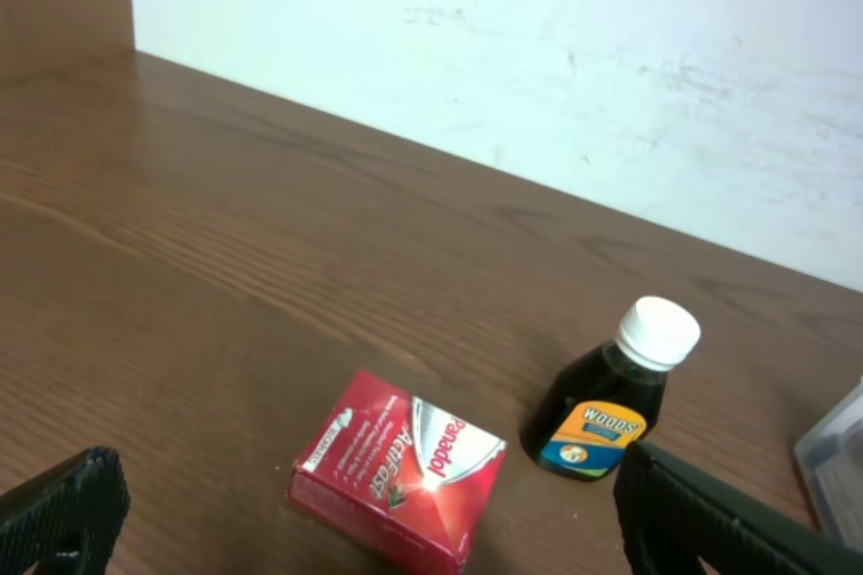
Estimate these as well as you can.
1. To centre the white cap at pixel (x=659, y=333) by trimming the frame, which side should I trim, left or right?
Left
2. If horizontal pixel positions are counted from the image's right edge, is the white cap at pixel (x=659, y=333)'s value smaller or larger than the gripper's?
Smaller
